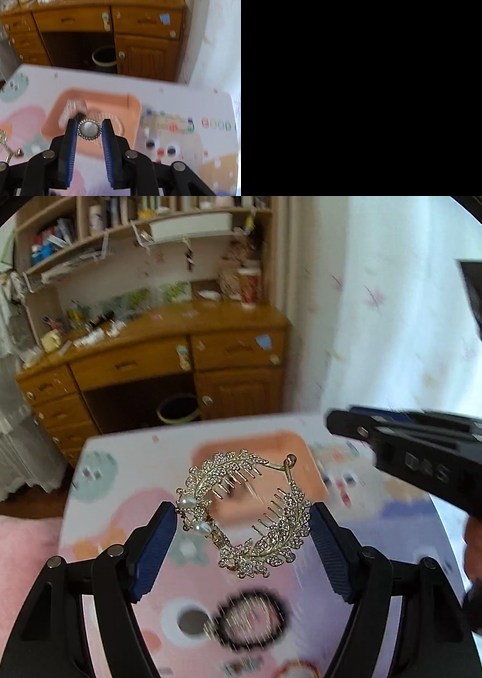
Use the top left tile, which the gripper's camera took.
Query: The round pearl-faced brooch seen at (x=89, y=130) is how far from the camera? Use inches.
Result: 5.0 inches
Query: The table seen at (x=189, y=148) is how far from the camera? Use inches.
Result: 11.4 inches
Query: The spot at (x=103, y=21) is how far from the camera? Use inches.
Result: 28.3 inches
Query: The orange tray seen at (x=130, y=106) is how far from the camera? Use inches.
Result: 13.5 inches
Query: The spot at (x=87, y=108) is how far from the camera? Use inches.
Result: 14.0 inches
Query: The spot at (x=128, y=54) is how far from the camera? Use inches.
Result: 33.5 inches
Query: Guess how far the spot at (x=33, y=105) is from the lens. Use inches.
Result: 14.5 inches
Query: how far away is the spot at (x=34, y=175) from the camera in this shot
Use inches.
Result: 2.3 inches
